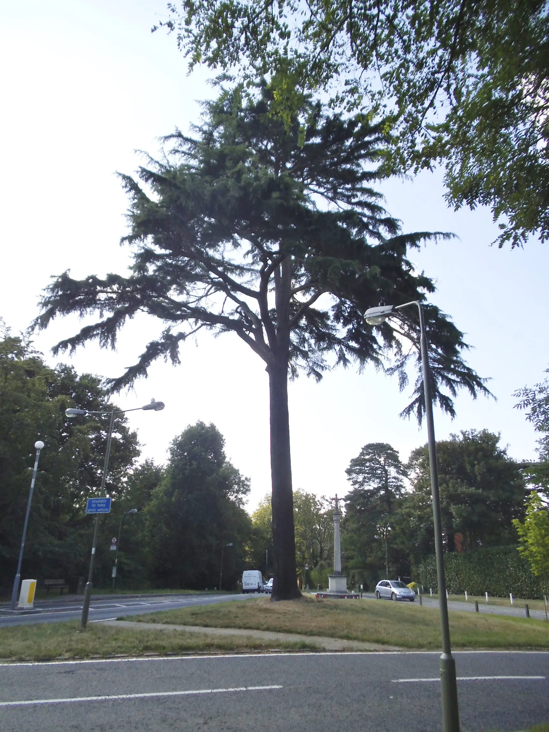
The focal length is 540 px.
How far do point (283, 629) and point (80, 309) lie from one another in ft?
37.7

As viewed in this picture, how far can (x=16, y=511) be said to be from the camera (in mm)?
29203

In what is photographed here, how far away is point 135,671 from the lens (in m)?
8.73

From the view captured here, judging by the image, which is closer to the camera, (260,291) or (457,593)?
(260,291)

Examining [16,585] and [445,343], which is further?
[16,585]

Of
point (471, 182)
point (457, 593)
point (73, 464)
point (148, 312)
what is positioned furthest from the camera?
point (457, 593)

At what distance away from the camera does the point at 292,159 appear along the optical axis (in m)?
19.9

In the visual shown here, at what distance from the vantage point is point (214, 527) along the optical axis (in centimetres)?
5350

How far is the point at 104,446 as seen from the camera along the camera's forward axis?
4659 centimetres

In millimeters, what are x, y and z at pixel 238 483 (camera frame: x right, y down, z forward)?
(-4437, 14317, 65688)

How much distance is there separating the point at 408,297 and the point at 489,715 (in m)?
10.9

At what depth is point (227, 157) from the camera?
17.3 m

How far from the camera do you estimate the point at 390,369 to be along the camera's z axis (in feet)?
57.2

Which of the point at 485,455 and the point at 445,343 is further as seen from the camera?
the point at 485,455

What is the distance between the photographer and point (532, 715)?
698 centimetres

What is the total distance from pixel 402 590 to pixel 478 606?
9.50 meters

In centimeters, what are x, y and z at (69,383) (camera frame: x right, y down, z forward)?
(-1603, 140, 4209)

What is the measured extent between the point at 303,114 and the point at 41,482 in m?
24.0

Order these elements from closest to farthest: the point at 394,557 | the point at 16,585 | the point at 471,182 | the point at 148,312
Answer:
the point at 471,182
the point at 148,312
the point at 16,585
the point at 394,557

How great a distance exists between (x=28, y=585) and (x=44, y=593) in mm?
11515

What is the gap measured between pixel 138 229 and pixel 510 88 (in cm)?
1268

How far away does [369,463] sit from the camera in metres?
67.1

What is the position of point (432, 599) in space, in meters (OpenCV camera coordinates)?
(11.78, 17.47, 40.22)
